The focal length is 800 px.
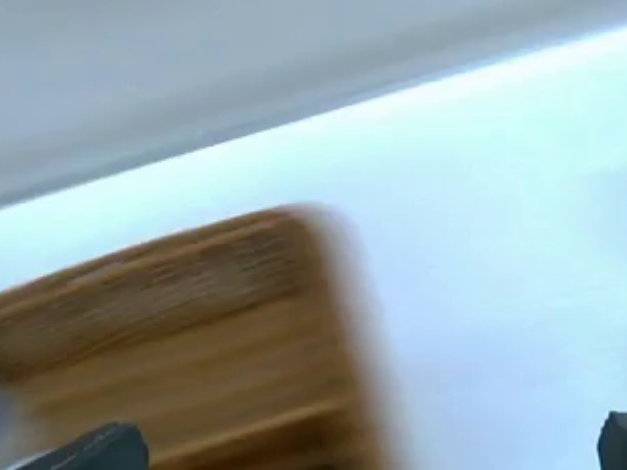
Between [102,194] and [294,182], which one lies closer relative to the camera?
[294,182]

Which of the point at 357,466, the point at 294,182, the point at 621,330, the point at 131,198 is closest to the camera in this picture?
the point at 357,466

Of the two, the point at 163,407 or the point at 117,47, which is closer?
the point at 163,407

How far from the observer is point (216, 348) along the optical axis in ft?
1.478

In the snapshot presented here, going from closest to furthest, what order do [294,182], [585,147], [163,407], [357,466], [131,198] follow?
[357,466] → [163,407] → [585,147] → [294,182] → [131,198]

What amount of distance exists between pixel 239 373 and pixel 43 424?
0.116 metres

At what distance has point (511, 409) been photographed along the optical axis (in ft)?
1.259

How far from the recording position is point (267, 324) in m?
0.449

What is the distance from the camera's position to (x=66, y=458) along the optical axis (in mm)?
121

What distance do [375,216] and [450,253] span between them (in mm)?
57

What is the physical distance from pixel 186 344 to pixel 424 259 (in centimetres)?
14.4

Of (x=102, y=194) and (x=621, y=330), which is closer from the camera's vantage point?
(x=621, y=330)

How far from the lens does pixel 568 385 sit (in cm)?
38.2

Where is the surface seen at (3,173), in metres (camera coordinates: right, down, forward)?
(-0.226, -0.043, 0.620)

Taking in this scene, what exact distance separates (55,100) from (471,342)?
337mm

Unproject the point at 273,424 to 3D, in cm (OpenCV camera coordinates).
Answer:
(-1.7, 8.4, 35.0)

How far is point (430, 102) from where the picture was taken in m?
0.540

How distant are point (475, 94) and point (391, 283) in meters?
0.155

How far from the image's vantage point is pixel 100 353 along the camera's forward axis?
470 mm

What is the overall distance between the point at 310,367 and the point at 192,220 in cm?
15.5

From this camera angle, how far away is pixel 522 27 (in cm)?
56.4

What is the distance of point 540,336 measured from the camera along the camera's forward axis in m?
0.405

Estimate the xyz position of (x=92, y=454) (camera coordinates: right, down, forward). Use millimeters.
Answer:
(-35, 35, 126)
